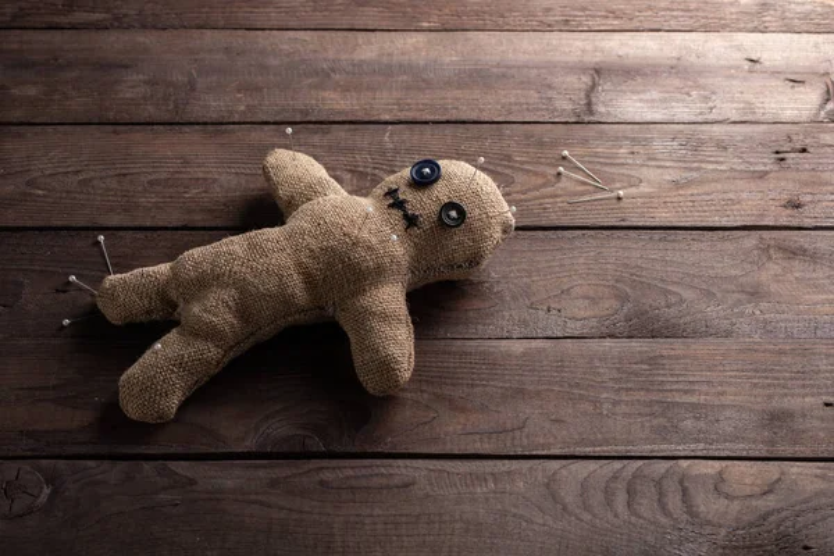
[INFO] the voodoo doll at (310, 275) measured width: 121mm
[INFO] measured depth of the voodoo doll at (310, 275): 590mm
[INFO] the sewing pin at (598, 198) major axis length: 30mm
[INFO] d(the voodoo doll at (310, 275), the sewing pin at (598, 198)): 170mm
